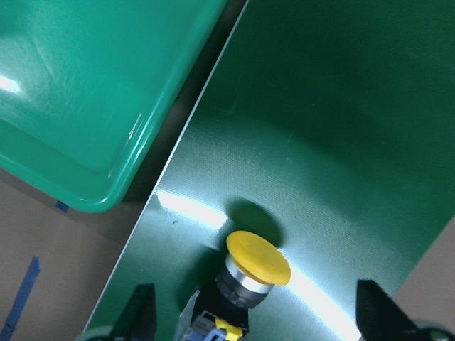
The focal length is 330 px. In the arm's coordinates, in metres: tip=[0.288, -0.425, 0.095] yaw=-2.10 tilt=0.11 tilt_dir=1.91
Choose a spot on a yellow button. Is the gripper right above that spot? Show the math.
Yellow button: at (253, 253)
Spot straight below the gripper: (253, 282)
Gap right in the picture ≈ 0.000 m
Gap up in the picture ≈ 0.013 m
Picture right, in the arm's axes = (cos(yaw), sin(yaw)) = (cos(-2.10), sin(-2.10)) = (-0.505, -0.863)
Picture up, in the arm's axes = (-sin(yaw), cos(yaw)) = (0.863, -0.505)
Move = gap right × picture right + gap up × picture up = 0.000 × (-0.505, -0.863) + 0.013 × (0.863, -0.505) = (0.011, -0.007) m
Target = tip + move = (0.288, -0.425) + (0.011, -0.007) = (0.299, -0.432) m
Length of the move = √(0.011² + (-0.007)²) = 0.013 m
Lined up (within 0.02 m)? 0.013 < 0.02, so yes
